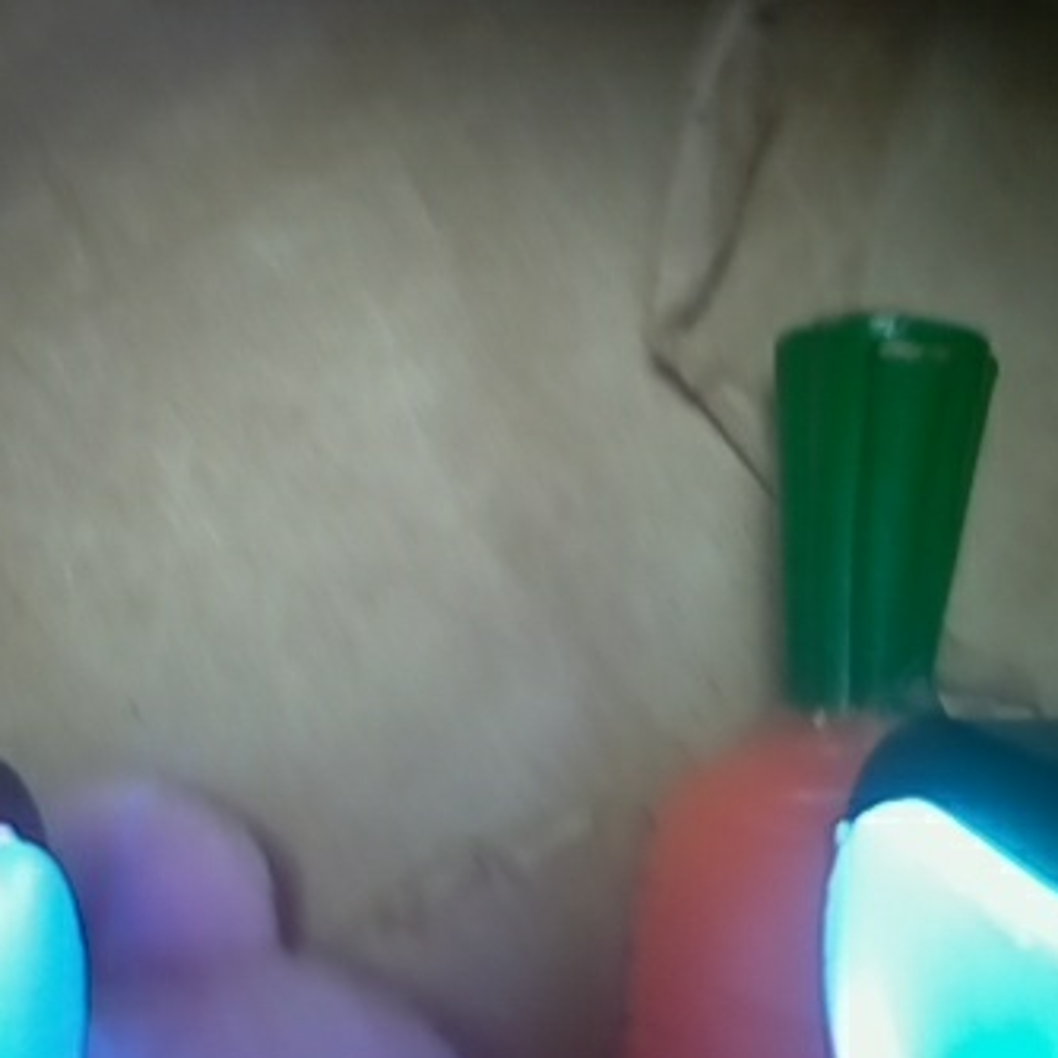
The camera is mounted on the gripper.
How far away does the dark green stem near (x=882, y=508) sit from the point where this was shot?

around 9.1 centimetres

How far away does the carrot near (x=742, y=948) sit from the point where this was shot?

around 8.6 centimetres

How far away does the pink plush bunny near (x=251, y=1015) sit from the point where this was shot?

around 8.5 centimetres

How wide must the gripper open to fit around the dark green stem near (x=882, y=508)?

around 1.7 centimetres

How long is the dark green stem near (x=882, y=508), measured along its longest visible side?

around 3.5 centimetres

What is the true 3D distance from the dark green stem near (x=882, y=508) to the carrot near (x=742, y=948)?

around 3.9 centimetres

